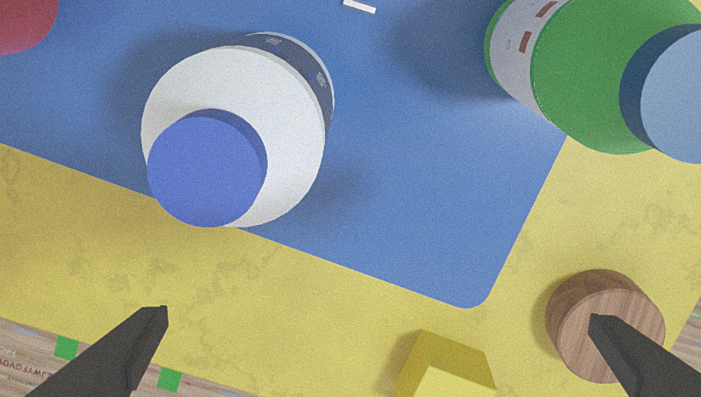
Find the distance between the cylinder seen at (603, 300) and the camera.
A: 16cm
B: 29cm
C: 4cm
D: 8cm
B
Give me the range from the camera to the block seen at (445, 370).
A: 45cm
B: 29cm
B
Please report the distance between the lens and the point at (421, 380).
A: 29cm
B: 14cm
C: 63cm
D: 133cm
A
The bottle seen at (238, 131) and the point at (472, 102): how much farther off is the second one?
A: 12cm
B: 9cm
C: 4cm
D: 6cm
A
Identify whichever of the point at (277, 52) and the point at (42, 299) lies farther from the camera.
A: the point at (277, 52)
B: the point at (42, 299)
B
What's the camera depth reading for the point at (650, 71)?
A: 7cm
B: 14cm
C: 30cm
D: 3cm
B
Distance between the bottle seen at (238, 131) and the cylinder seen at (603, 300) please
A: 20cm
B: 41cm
A
